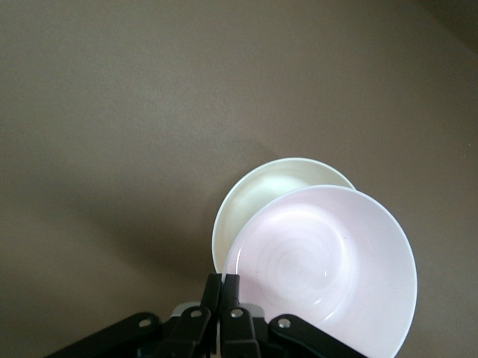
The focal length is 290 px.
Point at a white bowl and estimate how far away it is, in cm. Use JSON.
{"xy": [261, 194], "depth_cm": 23.2}
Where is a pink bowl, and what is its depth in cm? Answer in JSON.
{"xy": [328, 261], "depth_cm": 19.3}
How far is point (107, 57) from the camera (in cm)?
21.7
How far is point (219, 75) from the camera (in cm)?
23.2
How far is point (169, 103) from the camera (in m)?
0.227
